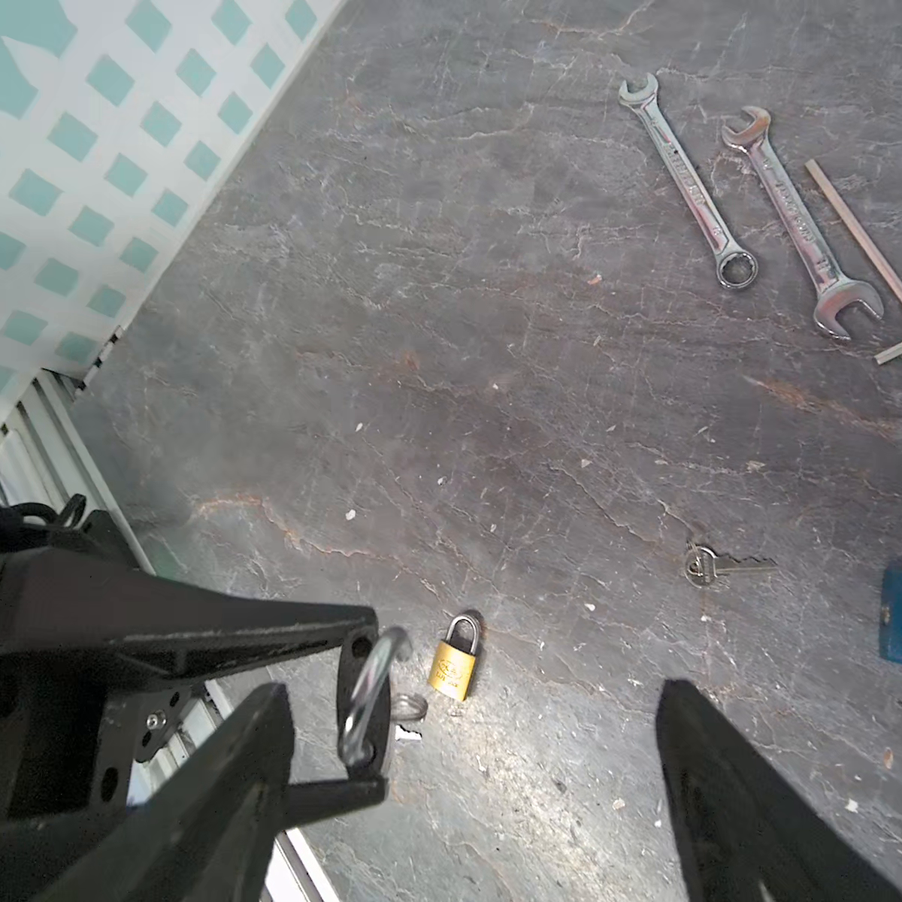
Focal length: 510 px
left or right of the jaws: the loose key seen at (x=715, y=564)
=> I'm going with right.
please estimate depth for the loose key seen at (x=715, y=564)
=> It's roughly 261 millimeters from the lens.
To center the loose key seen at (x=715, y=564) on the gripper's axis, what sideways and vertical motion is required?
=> It's 127 millimeters right and 87 millimeters down.
